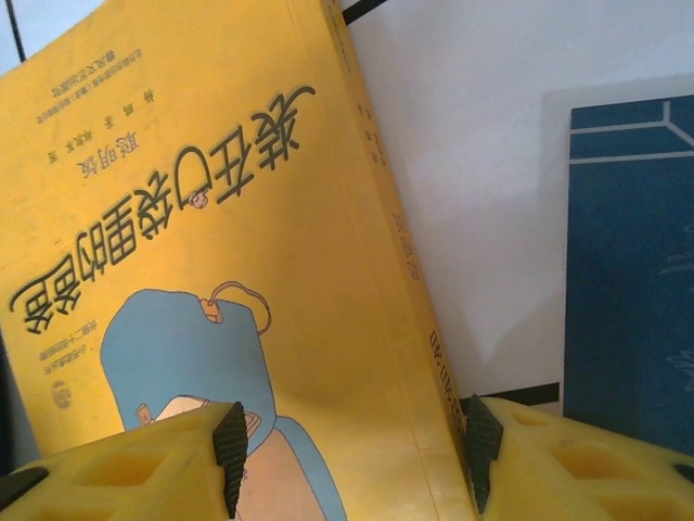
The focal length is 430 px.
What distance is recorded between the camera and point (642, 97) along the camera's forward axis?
0.08 meters

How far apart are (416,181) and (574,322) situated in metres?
0.05

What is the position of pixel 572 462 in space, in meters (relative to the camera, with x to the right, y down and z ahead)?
(0.037, 0.033, 0.070)

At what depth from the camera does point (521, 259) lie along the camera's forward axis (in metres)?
0.09

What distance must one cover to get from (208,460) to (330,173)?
0.205 feet

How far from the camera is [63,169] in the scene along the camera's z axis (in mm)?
131

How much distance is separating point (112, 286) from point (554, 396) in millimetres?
121

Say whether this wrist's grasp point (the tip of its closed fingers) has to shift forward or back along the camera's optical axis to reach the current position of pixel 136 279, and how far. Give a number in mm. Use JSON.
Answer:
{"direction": "forward", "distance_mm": 29}

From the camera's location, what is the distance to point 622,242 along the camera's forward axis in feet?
0.28

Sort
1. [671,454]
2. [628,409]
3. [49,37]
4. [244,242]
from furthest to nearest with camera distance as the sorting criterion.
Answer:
[49,37], [244,242], [628,409], [671,454]

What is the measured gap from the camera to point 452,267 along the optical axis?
0.328ft

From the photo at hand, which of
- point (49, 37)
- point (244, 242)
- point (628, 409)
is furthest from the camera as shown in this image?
point (49, 37)

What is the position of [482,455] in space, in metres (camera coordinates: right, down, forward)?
(0.027, 0.038, 0.084)

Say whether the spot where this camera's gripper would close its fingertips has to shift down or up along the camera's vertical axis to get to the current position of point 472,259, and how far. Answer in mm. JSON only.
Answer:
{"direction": "up", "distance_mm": 36}

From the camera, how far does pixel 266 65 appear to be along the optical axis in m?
0.10

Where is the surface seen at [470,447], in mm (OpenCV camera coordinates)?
(26, 39, 91)

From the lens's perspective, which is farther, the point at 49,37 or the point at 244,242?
the point at 49,37

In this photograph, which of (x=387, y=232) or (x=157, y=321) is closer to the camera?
(x=387, y=232)

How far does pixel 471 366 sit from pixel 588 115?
0.06 metres

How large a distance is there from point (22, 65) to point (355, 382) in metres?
0.15

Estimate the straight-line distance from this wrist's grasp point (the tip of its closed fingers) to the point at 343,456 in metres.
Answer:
0.01

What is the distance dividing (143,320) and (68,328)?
0.03 metres

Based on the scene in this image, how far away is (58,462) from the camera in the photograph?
65 millimetres

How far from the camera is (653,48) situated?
0.266ft

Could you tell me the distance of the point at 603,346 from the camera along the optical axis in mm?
86

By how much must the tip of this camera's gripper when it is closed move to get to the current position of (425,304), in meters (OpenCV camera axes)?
(0.016, -0.025, 0.006)
